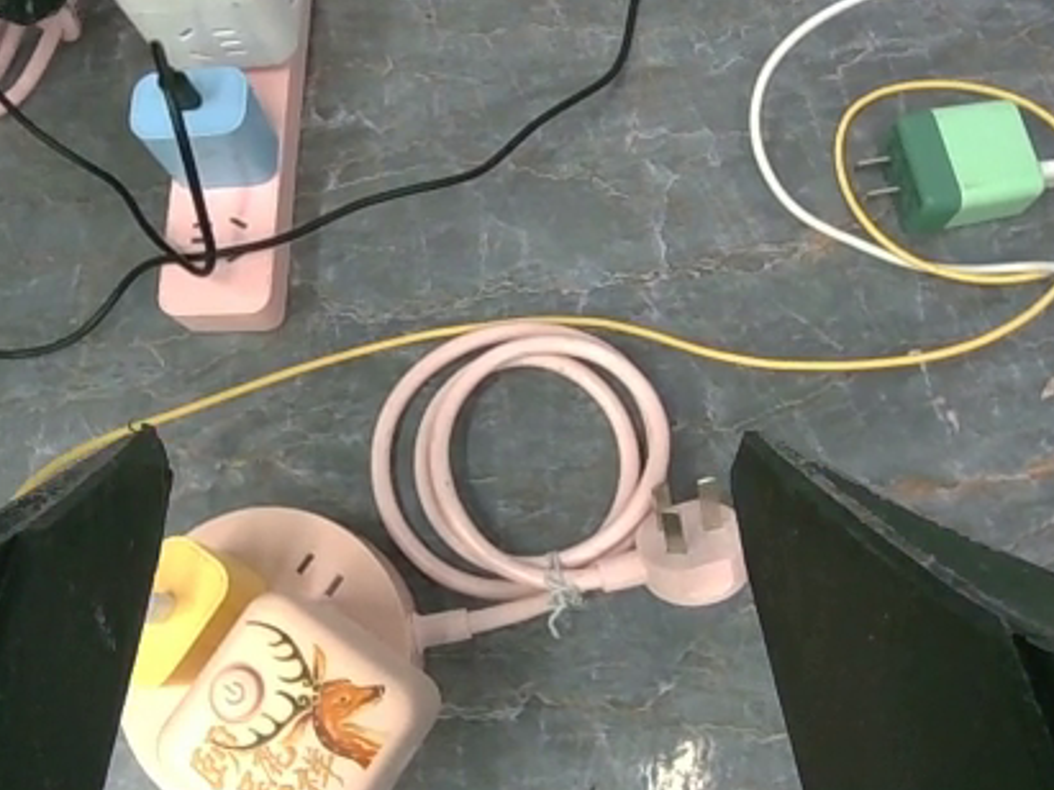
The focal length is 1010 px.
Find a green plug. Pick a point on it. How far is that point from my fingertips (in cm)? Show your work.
Where the fingertips would meet: at (449, 458), depth: about 14.9 cm
Green plug: at (965, 168), depth: about 35.9 cm
Ahead = object depth - fingertip depth = 35.9 - 14.9 = 21.0 cm
Right of the fingertips: about 18.3 cm
Down from the fingertips: about -7.5 cm
Total distance = sqrt(ahead^2 + right^2 + down^2) = sqrt(21.0^2 + 18.3^2 + (-7.5)^2) = 28.8 cm
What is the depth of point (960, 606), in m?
0.084
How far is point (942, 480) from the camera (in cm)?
35.1
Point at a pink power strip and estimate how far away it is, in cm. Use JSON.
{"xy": [242, 296], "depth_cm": 37.4}
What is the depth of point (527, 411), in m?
0.376
